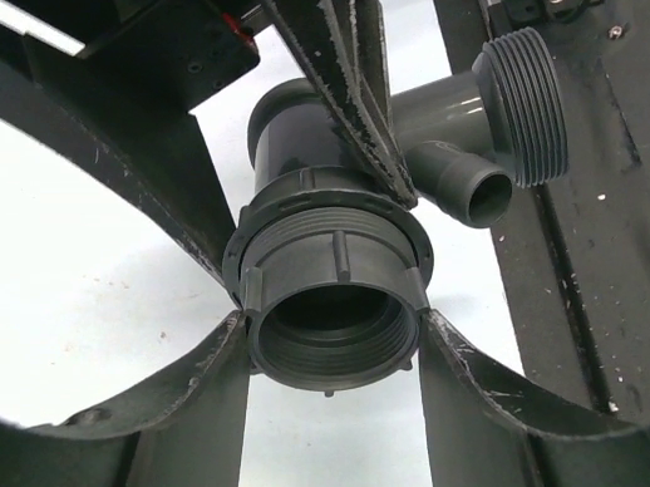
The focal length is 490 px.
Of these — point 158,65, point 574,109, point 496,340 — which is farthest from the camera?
point 574,109

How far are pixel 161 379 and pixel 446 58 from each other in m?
0.37

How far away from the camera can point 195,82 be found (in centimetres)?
18.5

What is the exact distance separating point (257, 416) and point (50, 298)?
21.9cm

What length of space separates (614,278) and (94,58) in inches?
11.51

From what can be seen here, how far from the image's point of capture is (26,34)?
0.461 feet

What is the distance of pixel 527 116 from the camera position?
0.16 m

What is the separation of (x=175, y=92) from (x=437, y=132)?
9.8cm

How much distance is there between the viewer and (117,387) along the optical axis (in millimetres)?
369

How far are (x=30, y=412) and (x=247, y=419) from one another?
0.35 metres

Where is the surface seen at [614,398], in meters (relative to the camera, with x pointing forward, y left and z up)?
(0.266, -0.163, -0.087)

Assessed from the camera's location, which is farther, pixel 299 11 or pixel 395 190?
pixel 395 190

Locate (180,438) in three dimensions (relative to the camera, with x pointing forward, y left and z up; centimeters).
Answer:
(7.2, 2.1, -2.9)

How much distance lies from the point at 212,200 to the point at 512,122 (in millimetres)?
110

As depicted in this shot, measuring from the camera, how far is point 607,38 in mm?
346

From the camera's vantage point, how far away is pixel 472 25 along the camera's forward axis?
0.39 m

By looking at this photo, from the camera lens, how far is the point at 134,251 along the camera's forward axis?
0.41 m

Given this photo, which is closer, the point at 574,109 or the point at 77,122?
the point at 77,122

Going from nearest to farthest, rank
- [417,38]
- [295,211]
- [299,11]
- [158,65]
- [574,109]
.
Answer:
[299,11], [295,211], [158,65], [574,109], [417,38]

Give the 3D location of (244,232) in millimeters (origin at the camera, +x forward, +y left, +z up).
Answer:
(154, 25, 3)

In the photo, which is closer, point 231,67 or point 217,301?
point 231,67

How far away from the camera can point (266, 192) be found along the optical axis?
0.16m

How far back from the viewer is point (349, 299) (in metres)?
0.17
